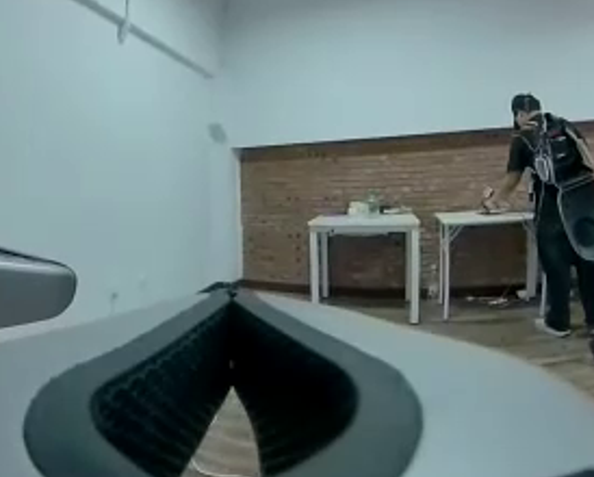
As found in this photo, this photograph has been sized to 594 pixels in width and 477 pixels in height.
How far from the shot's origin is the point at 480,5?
2.313m

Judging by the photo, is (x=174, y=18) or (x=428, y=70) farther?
(x=428, y=70)

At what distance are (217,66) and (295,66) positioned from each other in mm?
797

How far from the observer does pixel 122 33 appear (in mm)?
1616

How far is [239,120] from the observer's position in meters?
3.006

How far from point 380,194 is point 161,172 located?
6.144 feet

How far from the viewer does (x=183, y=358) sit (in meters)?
0.088

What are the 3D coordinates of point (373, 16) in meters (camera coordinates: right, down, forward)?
(0.801, -1.972, 2.553)

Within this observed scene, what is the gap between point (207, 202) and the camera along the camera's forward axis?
292.5cm

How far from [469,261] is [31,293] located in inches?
124.77

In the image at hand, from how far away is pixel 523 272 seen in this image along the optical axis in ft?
8.976

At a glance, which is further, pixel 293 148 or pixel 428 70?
pixel 293 148

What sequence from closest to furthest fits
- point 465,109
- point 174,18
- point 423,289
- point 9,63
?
point 9,63
point 174,18
point 465,109
point 423,289

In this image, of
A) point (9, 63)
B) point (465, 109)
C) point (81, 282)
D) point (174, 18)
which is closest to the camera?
point (9, 63)

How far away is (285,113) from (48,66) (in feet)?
6.892

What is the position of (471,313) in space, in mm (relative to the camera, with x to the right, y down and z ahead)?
(1337, 619, 2543)

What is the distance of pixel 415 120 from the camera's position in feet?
8.709

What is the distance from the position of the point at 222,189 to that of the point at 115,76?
5.110 ft

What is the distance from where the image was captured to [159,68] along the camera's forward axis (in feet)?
6.714

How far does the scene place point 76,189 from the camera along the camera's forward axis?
152.8cm

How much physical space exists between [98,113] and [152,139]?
0.530 m

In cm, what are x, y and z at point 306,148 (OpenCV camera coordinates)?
(10.8, -83.5, 302.7)
